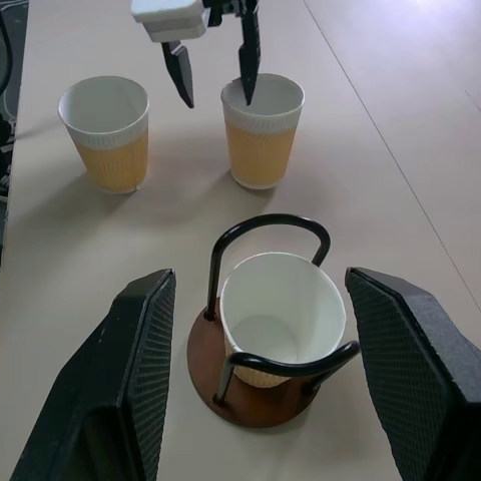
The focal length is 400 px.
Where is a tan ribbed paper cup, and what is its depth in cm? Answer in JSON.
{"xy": [102, 110], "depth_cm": 35.2}
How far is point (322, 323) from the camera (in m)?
0.259
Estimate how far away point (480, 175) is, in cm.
43.2
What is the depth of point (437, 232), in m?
0.386
